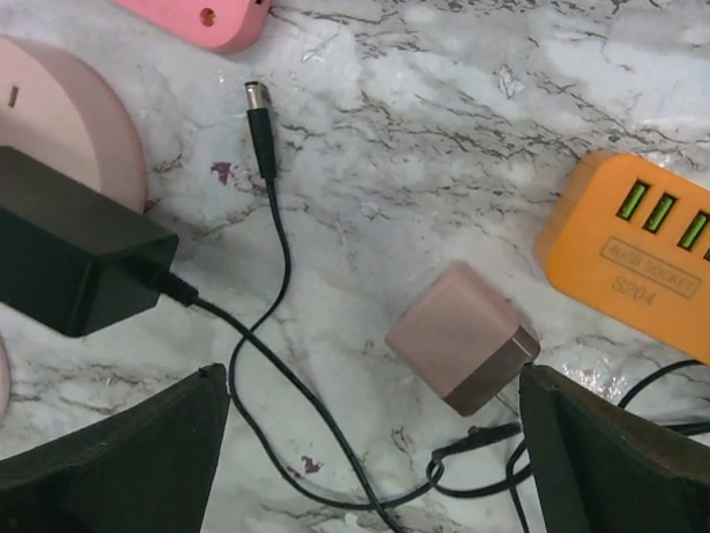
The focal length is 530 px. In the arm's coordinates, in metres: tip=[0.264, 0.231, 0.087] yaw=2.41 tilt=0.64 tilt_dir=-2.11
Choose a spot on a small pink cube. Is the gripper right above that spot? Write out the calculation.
Small pink cube: at (461, 337)
Where the gripper would land: (401, 331)
Gap right in the image ≈ 0.023 m
Gap up in the image ≈ -0.001 m
Image right, in the arm's axes = (cos(yaw), sin(yaw)) = (cos(2.41), sin(2.41)) = (-0.744, 0.668)
Image up, in the arm's axes = (-sin(yaw), cos(yaw)) = (-0.668, -0.744)
Move = gap right × image right + gap up × image up = 0.023 × (-0.744, 0.668) + (-0.001) × (-0.668, -0.744) = (-0.016, 0.016) m
Goal = tip + move = (0.264, 0.231) + (-0.016, 0.016) = (0.248, 0.247) m
Length of the move = √((-0.016)² + 0.016²) = 0.023 m
Lined up (within 0.02 m)? 0.023 ≥ 0.02, so no
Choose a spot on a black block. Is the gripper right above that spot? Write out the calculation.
Black block: at (56, 240)
Where the gripper would land: (401, 331)
Gap right in the image ≈ -0.094 m
Gap up in the image ≈ 0.040 m
Image right, in the arm's axes = (cos(yaw), sin(yaw)) = (cos(2.41), sin(2.41)) = (-0.744, 0.668)
Image up, in the arm's axes = (-sin(yaw), cos(yaw)) = (-0.668, -0.744)
Move = gap right × image right + gap up × image up = -0.094 × (-0.744, 0.668) + 0.040 × (-0.668, -0.744) = (0.043, -0.093) m
Goal = tip + move = (0.264, 0.231) + (0.043, -0.093) = (0.307, 0.138) m
Length of the move = √(0.043² + (-0.093)²) = 0.102 m
Lined up (within 0.02 m)? 0.102 ≥ 0.02, so no
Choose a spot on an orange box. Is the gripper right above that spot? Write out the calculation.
Orange box: at (664, 255)
Where the gripper would land: (401, 331)
Gap right in the image ≈ 0.087 m
Gap up in the image ≈ 0.030 m
Image right, in the arm's axes = (cos(yaw), sin(yaw)) = (cos(2.41), sin(2.41)) = (-0.744, 0.668)
Image up, in the arm's axes = (-sin(yaw), cos(yaw)) = (-0.668, -0.744)
Move = gap right × image right + gap up × image up = 0.087 × (-0.744, 0.668) + 0.030 × (-0.668, -0.744) = (-0.085, 0.036) m
Goal = tip + move = (0.264, 0.231) + (-0.085, 0.036) = (0.179, 0.267) m
Length of the move = √((-0.085)² + 0.036²) = 0.092 m
Lined up (within 0.02 m)? 0.092 ≥ 0.02, so no
